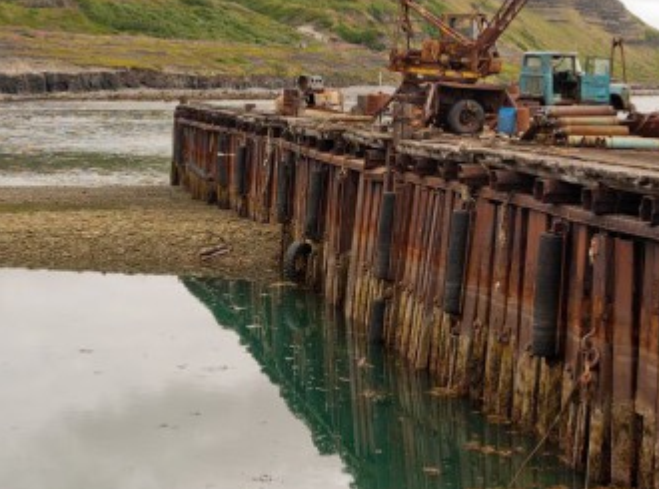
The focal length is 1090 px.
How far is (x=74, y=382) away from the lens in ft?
70.7

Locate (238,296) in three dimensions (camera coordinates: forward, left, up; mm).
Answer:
(28361, 2345, -1329)

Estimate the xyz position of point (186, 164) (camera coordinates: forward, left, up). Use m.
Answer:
(46.71, 6.13, 3.43)

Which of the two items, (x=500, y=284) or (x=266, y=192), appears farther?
(x=266, y=192)

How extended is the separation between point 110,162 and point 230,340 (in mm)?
34730

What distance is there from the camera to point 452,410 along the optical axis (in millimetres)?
19120

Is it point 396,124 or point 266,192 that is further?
point 266,192

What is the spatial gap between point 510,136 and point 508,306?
10.5m

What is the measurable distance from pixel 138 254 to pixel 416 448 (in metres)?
15.6

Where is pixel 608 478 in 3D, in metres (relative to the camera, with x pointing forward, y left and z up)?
(15.02, -3.77, -3.15)

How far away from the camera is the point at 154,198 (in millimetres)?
42886

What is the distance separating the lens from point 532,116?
26.6 meters

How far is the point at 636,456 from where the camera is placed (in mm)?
14443

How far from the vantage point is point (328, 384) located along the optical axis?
2177cm

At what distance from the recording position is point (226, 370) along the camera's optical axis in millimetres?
22830

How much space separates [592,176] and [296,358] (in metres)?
10.0

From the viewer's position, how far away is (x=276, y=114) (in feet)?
127

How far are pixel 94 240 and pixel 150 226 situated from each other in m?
2.42

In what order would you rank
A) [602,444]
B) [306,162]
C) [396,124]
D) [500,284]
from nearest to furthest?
[602,444] → [500,284] → [396,124] → [306,162]

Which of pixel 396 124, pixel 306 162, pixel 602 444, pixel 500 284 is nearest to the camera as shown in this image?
pixel 602 444

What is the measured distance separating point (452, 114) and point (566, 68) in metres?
3.94

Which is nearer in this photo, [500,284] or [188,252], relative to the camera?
[500,284]

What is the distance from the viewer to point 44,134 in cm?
7509
